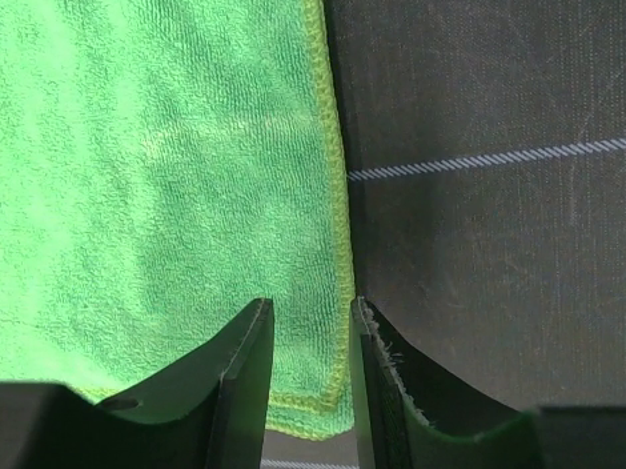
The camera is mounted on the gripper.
Tell me whether the green towel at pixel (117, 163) is left or right of the end effector. Reply in plain English.

Looks like left.

